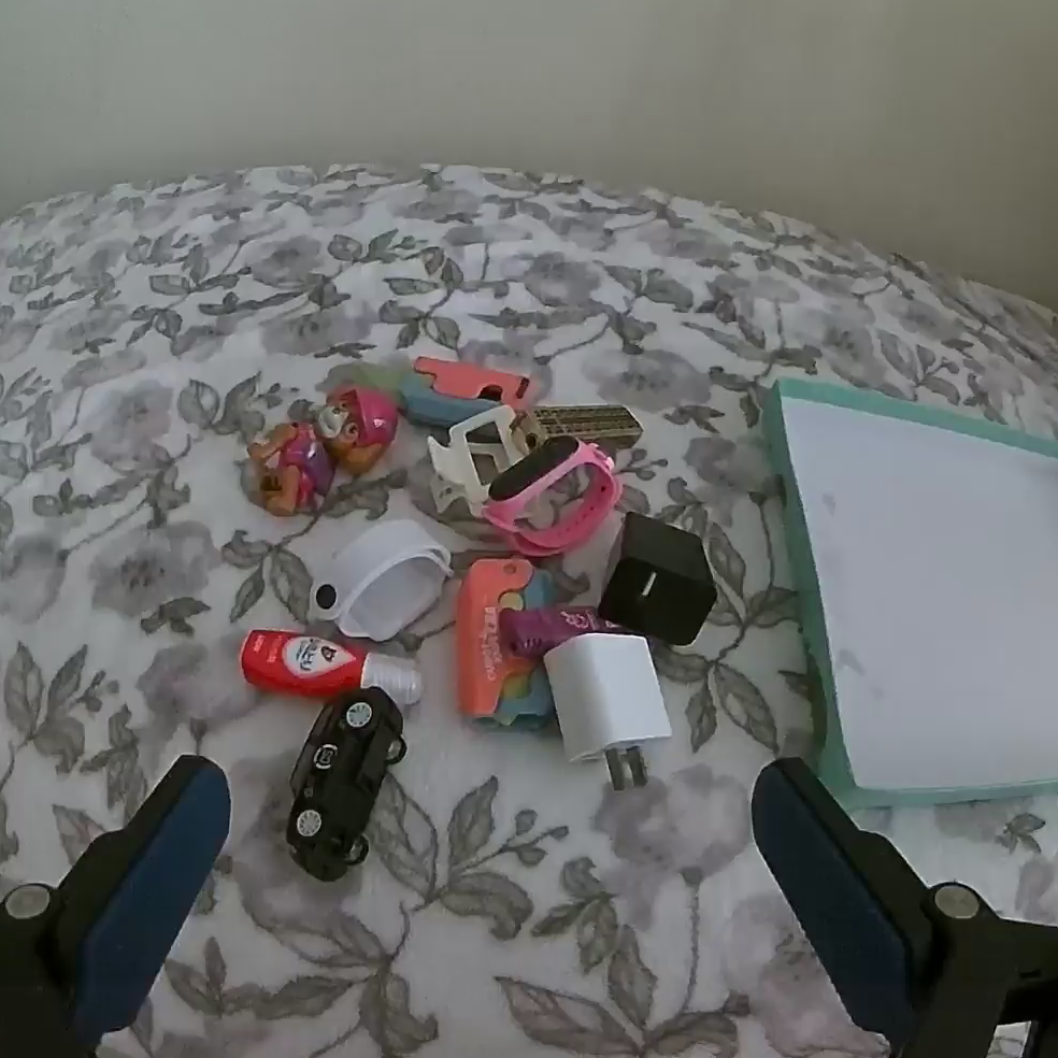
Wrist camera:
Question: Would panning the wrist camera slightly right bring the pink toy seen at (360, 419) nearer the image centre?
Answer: no

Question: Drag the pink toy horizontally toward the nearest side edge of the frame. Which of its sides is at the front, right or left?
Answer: left

